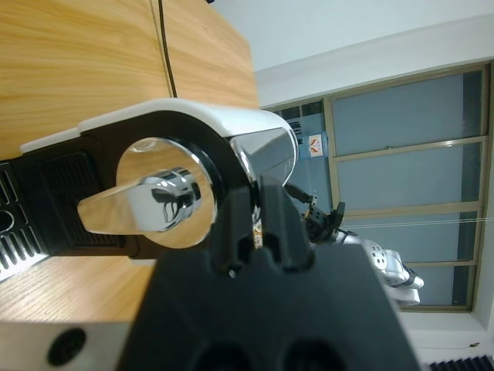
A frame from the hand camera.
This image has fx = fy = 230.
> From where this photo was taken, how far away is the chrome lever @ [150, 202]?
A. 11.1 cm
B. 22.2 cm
A.
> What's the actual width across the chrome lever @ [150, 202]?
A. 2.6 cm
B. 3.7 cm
A.
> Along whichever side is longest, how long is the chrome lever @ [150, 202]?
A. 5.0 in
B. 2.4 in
B.
